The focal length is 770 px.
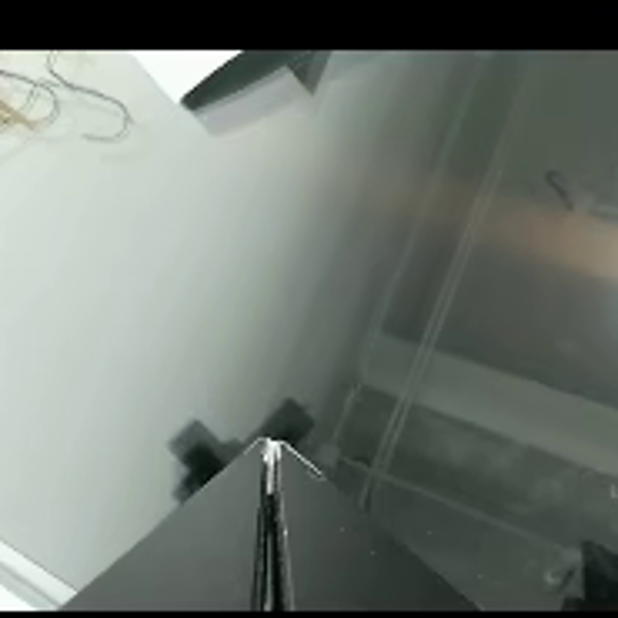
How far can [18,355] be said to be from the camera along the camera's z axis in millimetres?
594

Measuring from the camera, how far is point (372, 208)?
508 mm

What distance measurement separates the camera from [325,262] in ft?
1.653

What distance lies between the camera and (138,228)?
0.587m

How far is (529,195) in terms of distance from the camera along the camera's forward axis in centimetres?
46.7

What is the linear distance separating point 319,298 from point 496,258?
0.364 ft

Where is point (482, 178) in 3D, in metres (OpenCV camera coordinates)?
(0.106, -0.079, 0.483)

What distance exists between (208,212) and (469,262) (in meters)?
0.199

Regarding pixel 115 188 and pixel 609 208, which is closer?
pixel 609 208

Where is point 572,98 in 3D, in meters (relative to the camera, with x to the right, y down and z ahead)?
(0.156, -0.124, 0.477)

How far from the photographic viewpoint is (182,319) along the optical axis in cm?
54.1

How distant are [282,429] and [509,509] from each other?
146mm

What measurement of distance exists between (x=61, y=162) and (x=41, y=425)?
0.228 metres

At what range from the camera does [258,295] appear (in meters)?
0.520

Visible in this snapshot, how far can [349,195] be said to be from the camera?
1.704ft

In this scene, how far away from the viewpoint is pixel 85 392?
554mm

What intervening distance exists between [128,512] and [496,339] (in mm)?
266

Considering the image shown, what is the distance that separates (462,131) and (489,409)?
0.595 feet

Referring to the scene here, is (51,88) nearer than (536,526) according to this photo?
No

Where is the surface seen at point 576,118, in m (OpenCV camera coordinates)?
(0.156, -0.111, 0.472)

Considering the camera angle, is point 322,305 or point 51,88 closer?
point 322,305
